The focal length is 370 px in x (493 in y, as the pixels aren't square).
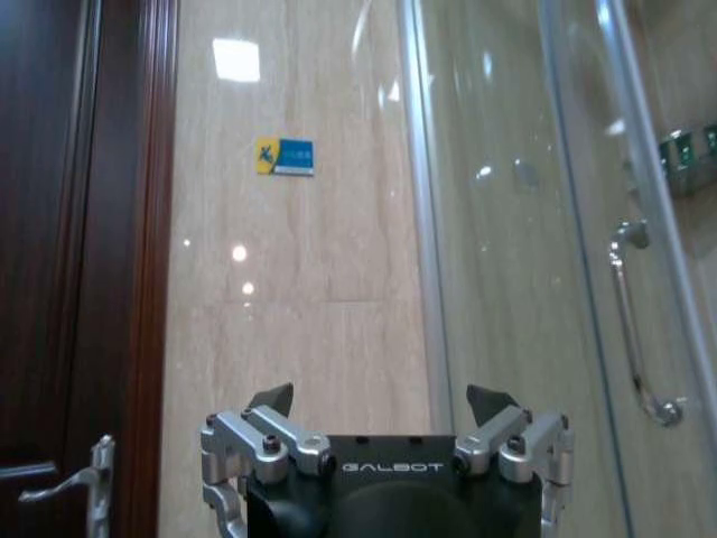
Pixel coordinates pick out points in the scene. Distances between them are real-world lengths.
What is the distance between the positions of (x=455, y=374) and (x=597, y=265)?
345 millimetres

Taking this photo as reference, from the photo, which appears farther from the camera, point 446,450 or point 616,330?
point 616,330

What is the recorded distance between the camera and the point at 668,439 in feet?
1.07

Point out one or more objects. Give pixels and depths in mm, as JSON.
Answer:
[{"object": "shower handle", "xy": [630, 337], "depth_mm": 354}]

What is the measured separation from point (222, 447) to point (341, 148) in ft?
2.24

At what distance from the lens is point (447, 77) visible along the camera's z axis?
80.5 cm

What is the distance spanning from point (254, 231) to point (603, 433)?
0.59 meters

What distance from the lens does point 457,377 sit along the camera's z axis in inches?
27.31

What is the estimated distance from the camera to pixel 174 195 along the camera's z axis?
2.260ft

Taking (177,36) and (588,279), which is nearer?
(588,279)

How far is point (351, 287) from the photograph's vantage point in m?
0.72

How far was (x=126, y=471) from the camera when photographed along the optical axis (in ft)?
1.85

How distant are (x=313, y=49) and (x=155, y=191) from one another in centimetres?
40.9

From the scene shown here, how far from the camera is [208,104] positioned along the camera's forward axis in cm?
74.1

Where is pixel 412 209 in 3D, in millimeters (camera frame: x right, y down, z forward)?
(109, -107, 780)

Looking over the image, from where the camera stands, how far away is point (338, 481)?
0.423ft

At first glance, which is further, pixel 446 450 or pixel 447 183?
pixel 447 183

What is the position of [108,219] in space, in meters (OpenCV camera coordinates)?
(-0.514, -0.086, 0.735)
